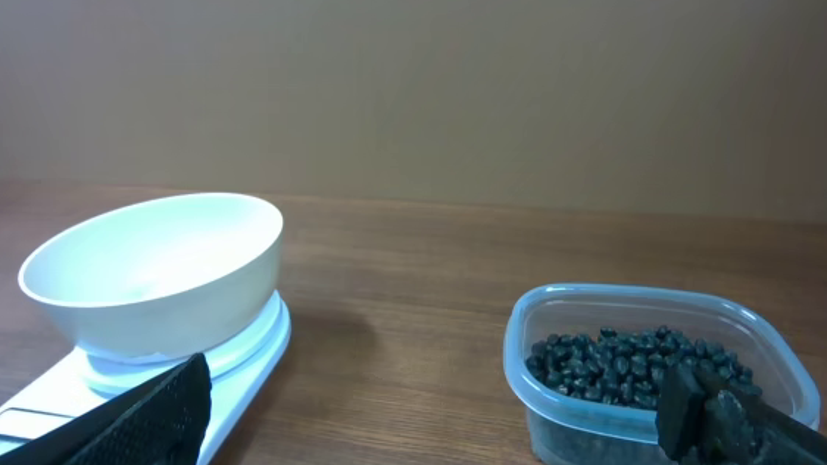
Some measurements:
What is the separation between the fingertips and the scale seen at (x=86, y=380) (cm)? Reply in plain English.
The gap is 34.1cm.
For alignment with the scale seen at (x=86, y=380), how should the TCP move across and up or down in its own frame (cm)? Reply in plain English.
Go 24.4cm to the left and 16.6cm down.
